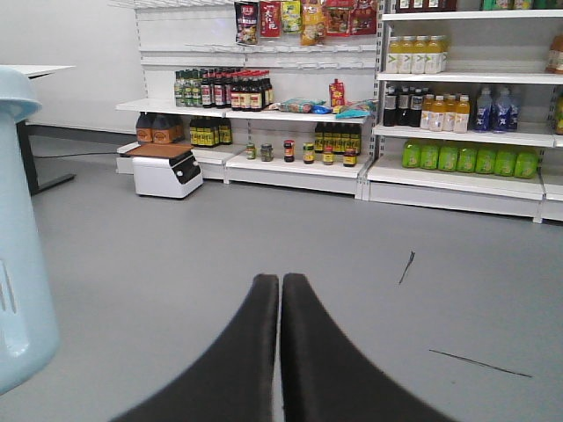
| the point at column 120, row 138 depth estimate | 3.87 meters |
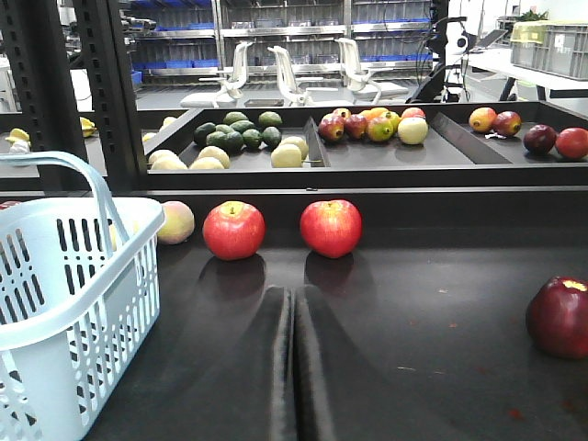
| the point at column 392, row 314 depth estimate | 0.59 meters |
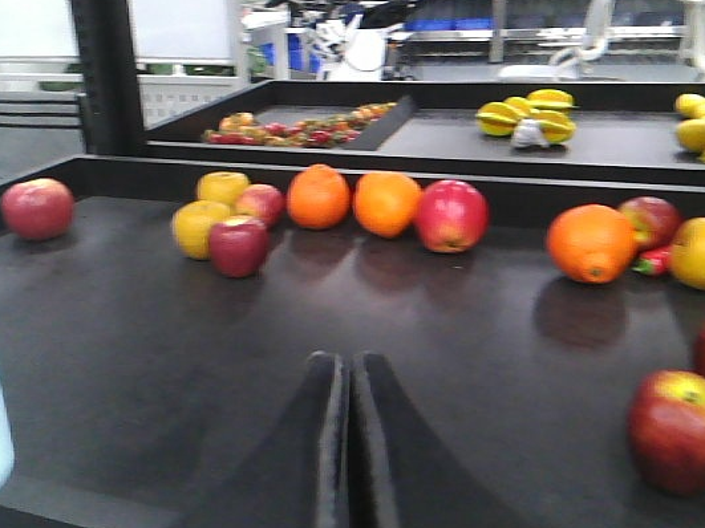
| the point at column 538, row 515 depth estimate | 0.47 meters |
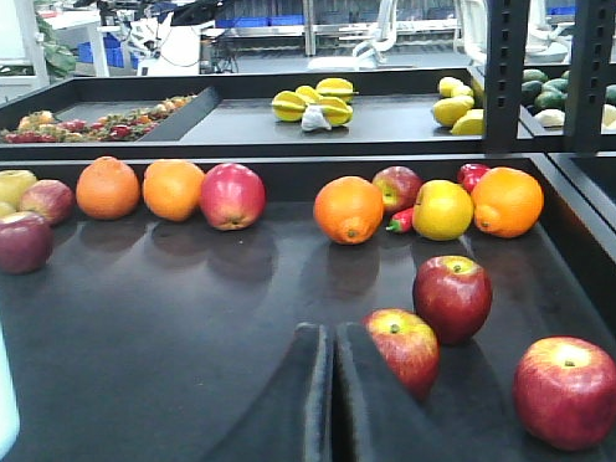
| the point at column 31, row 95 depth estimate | 1.64 meters |
